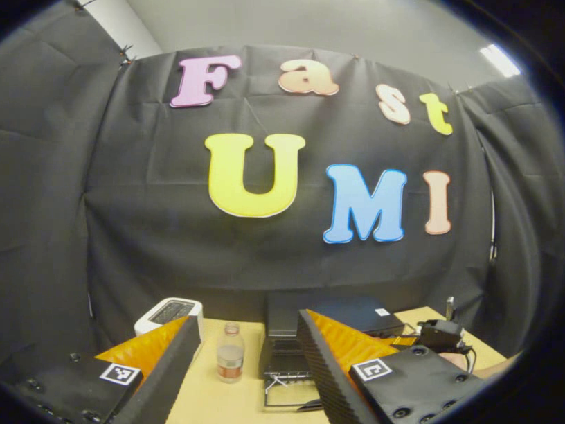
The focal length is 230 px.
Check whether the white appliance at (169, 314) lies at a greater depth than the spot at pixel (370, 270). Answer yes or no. No
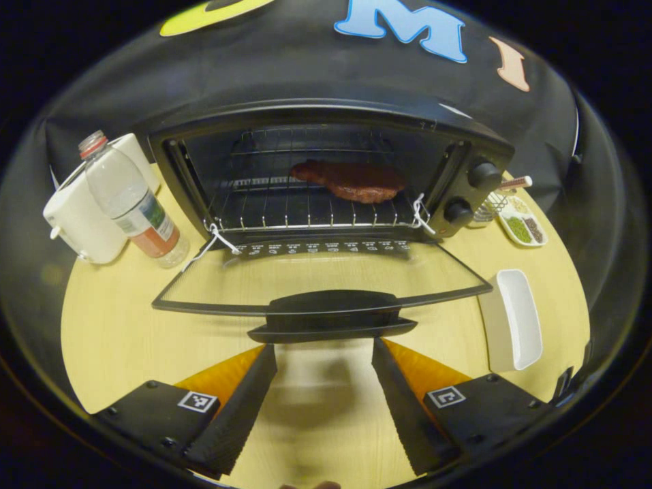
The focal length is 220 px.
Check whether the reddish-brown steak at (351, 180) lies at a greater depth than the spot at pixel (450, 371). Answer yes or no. Yes
